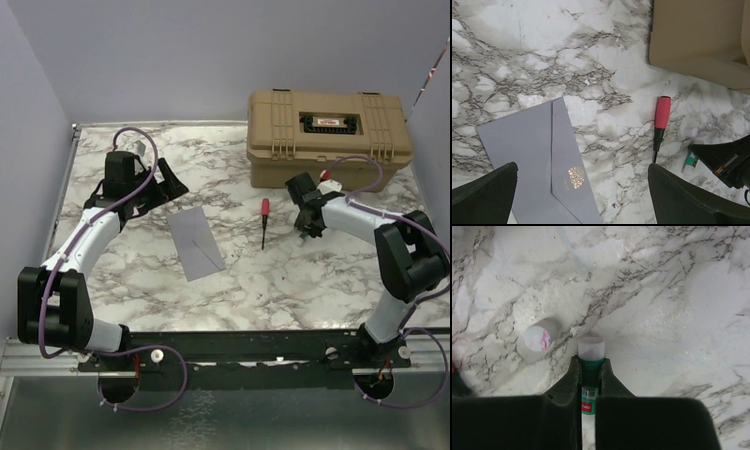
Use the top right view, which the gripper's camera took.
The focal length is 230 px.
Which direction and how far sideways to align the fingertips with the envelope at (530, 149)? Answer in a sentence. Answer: The left/right gap between the gripper fingers and the envelope at (530, 149) measures 6.9cm left.
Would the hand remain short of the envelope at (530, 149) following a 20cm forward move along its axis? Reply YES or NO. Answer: NO.
